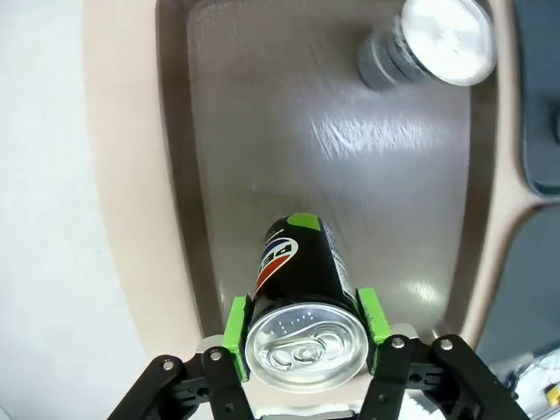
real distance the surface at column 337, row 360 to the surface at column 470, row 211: 232 millimeters
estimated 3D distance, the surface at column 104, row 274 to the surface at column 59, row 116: 175 millimeters
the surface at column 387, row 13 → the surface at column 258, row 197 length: 196 millimeters
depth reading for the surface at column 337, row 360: 123 millimeters
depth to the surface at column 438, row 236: 288 millimeters
